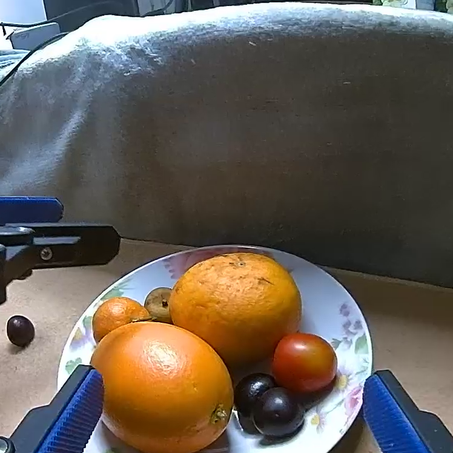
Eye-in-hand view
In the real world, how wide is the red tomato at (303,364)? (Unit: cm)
The red tomato at (303,364) is roughly 3.2 centimeters across.
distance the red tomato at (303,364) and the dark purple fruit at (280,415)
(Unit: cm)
The straight-line distance between the red tomato at (303,364) and the dark purple fruit at (280,415) is 2.7 centimeters.
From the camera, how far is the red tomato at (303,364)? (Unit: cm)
Relative to the camera, the red tomato at (303,364) sits at a depth of 17.4 centimeters.
